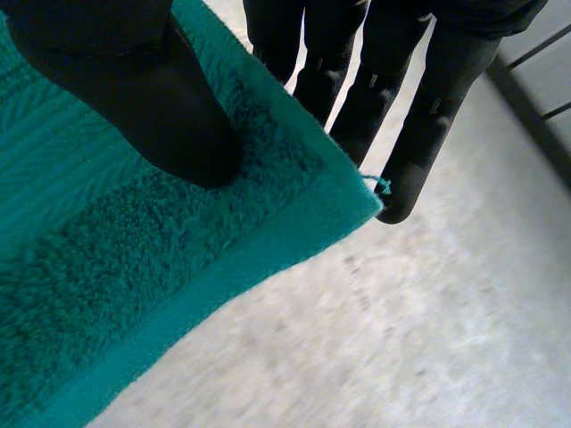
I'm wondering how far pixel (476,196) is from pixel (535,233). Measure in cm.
26.0 cm
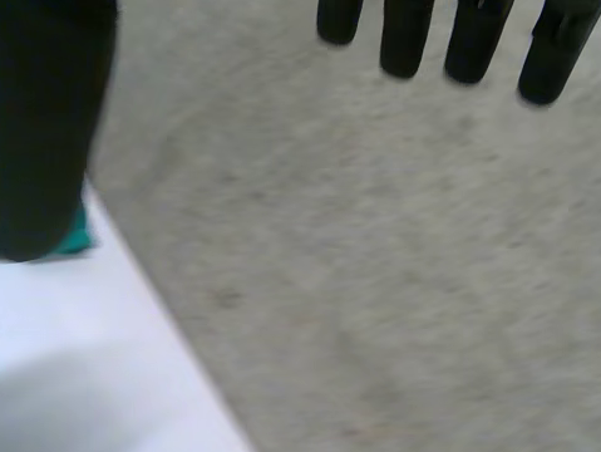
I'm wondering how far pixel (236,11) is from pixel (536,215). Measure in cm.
41.1 cm
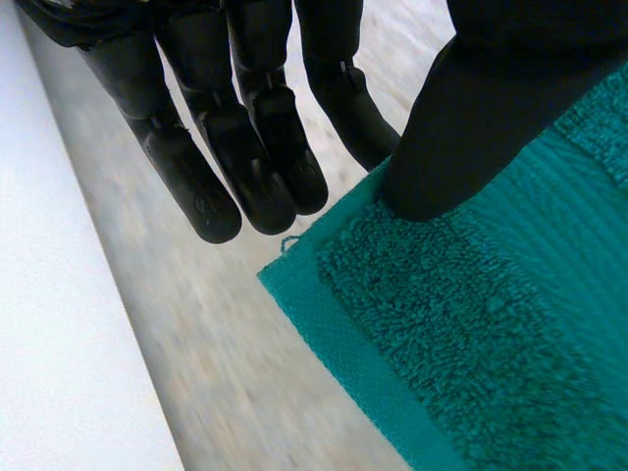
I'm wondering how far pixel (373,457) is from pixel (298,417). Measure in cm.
10.1 cm
